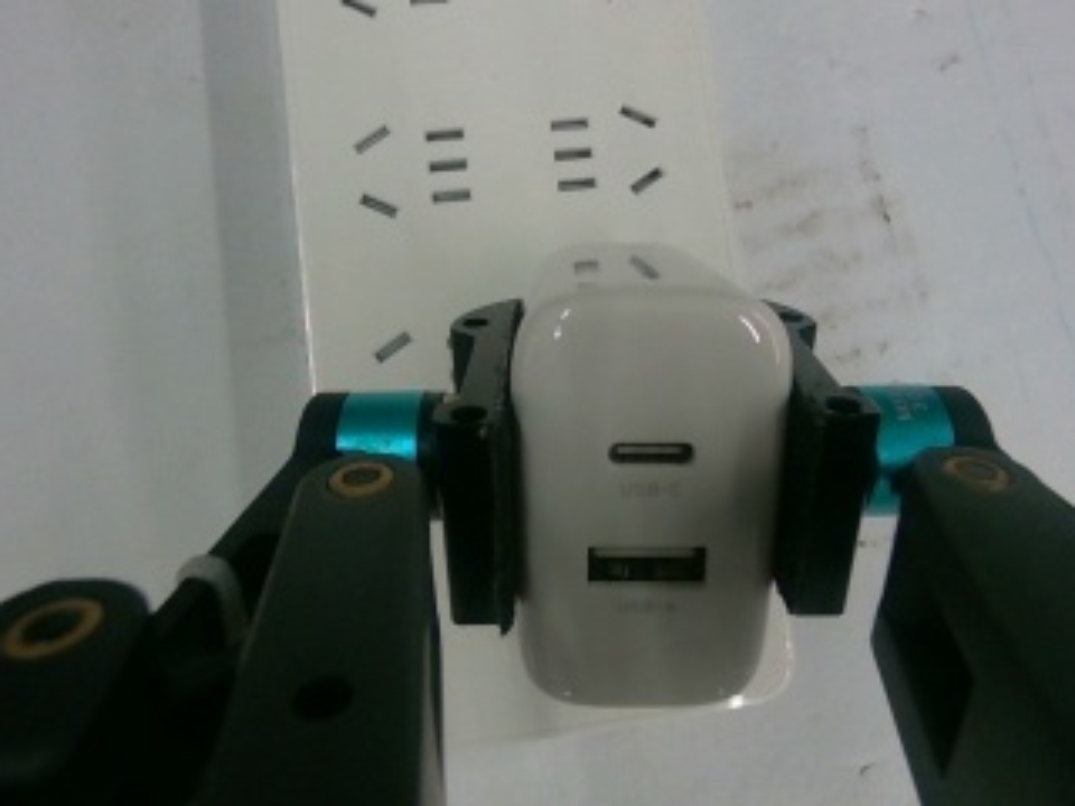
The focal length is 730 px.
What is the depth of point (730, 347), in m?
0.09
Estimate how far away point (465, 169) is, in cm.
14.5
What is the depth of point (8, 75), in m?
0.17
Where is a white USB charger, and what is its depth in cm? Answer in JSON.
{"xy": [646, 488], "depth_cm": 8.9}
